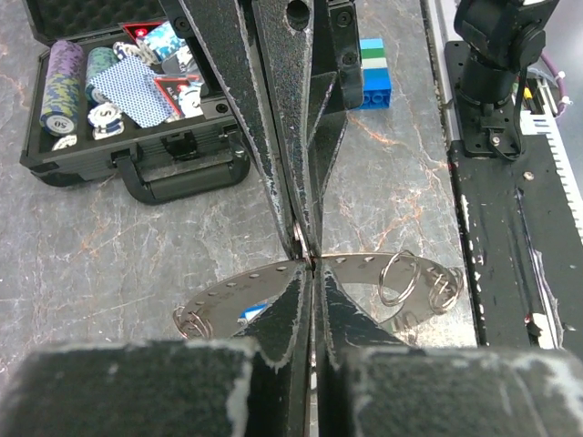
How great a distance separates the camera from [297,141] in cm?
13.2

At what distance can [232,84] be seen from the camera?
0.13m

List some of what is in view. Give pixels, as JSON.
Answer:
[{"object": "keyring", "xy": [230, 295]}]

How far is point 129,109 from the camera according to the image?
0.45m

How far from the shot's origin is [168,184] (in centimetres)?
44.3

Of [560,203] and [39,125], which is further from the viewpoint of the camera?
[39,125]

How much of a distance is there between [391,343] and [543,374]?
46 millimetres

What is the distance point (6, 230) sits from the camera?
464 millimetres

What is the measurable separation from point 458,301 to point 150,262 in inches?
12.38

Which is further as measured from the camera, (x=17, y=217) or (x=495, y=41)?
(x=17, y=217)

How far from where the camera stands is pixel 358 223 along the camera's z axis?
16.53 inches

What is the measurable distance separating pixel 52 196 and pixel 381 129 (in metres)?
0.40

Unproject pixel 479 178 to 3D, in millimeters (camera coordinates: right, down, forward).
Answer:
(212, -45, 429)

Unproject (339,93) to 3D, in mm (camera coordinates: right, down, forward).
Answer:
(21, -55, 173)

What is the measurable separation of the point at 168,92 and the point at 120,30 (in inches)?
6.15

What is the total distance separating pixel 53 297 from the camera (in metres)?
0.42

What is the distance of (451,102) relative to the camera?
485mm

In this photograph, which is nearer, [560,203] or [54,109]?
[560,203]
